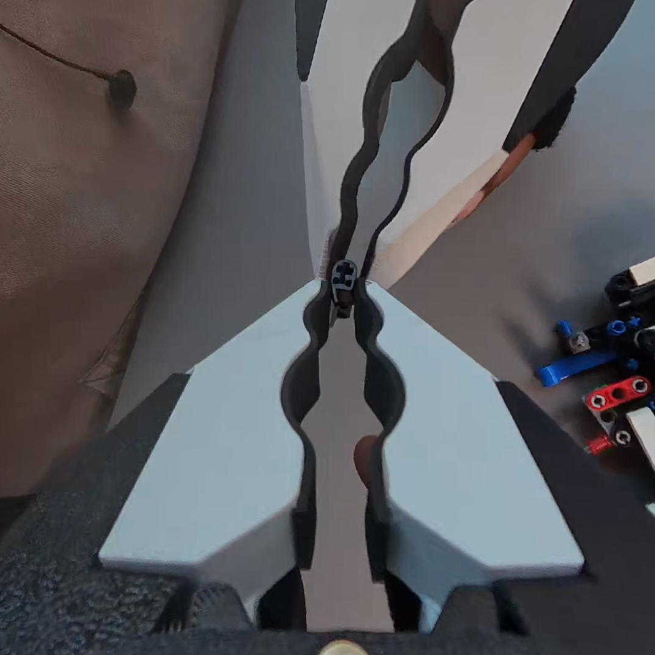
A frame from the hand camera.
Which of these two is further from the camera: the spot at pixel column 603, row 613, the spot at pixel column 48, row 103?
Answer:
spot at pixel column 48, row 103
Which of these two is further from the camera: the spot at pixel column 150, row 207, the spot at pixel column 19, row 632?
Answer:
spot at pixel column 150, row 207
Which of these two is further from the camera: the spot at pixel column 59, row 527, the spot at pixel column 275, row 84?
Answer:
spot at pixel column 275, row 84
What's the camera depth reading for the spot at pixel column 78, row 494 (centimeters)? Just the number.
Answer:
7.3
